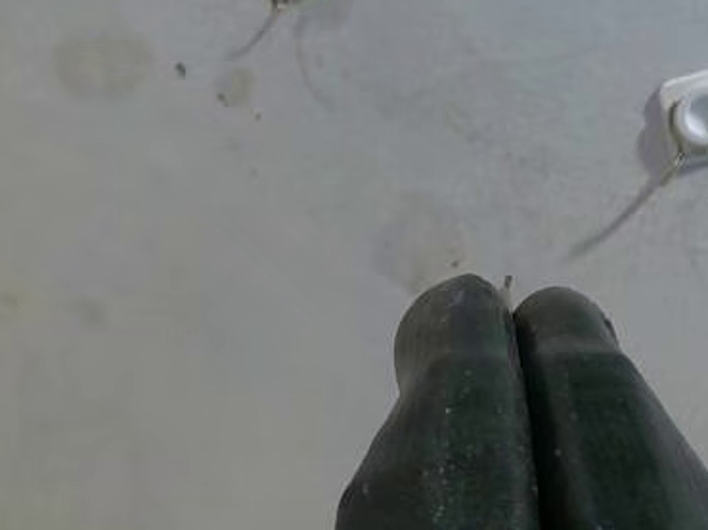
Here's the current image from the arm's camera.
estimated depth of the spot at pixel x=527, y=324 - 84 millimeters
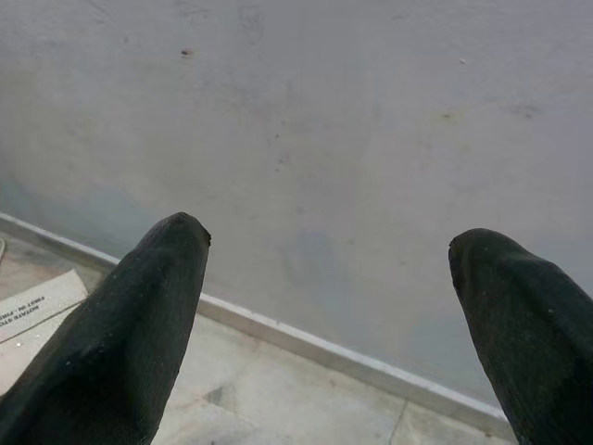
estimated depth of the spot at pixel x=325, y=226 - 596 millimeters
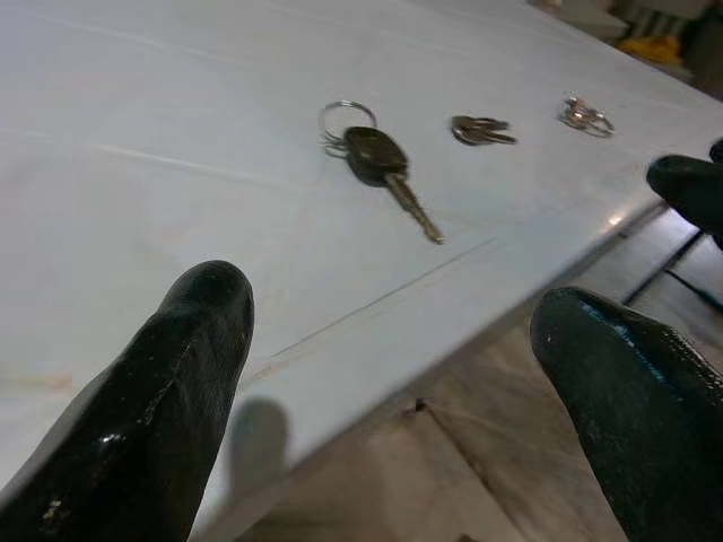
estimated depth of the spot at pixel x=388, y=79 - 357 millimeters
